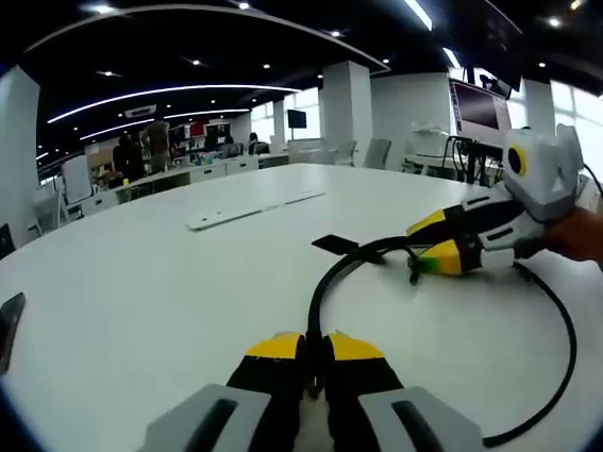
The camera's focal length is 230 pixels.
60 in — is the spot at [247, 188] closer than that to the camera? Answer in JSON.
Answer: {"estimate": true}
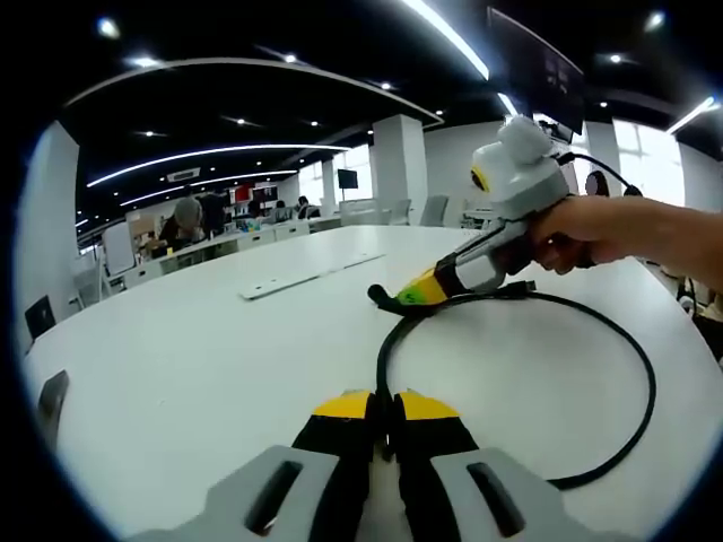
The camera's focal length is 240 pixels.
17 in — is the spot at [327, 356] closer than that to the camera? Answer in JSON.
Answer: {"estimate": true}
